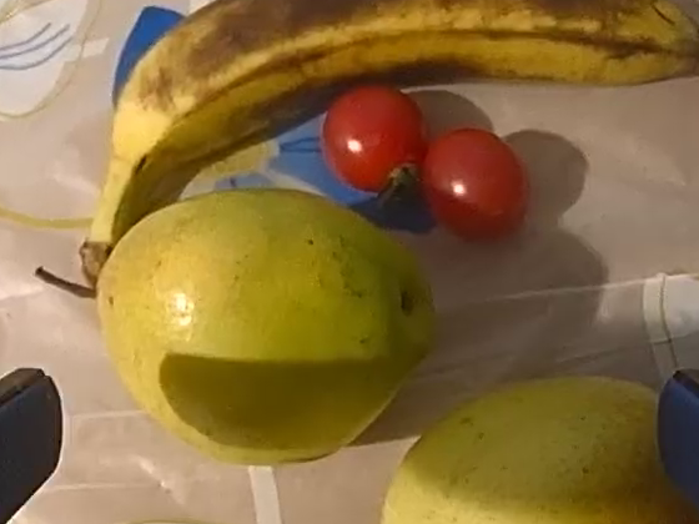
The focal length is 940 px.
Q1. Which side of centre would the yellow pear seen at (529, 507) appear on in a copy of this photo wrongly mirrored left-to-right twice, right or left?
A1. right

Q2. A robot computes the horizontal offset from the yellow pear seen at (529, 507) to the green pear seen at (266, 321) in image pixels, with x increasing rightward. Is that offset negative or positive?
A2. negative

